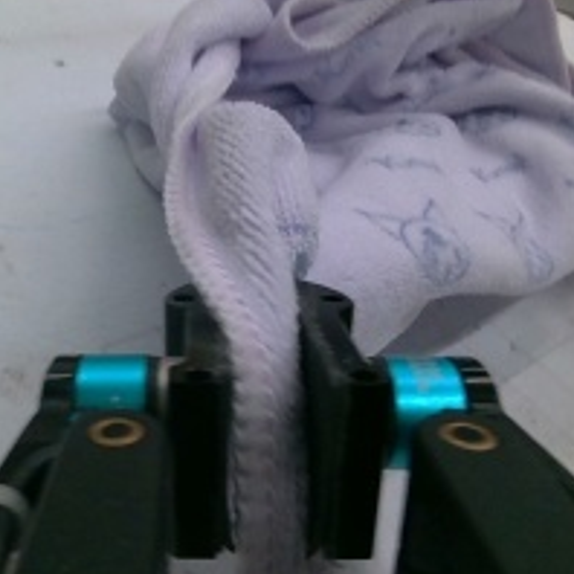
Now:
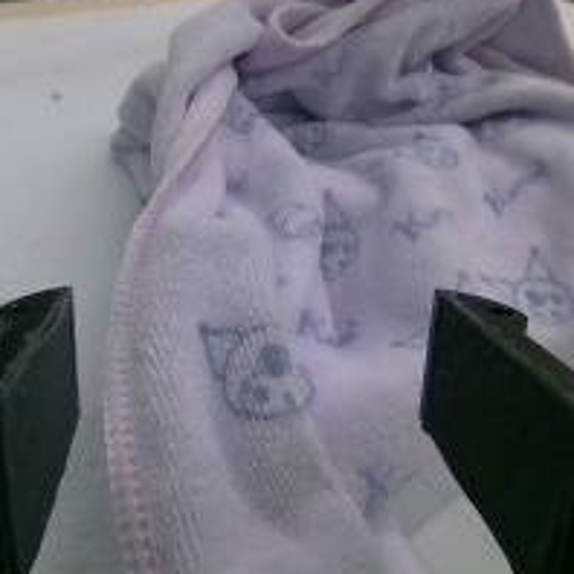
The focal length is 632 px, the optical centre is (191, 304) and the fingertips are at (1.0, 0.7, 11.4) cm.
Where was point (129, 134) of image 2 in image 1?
[122, 106]
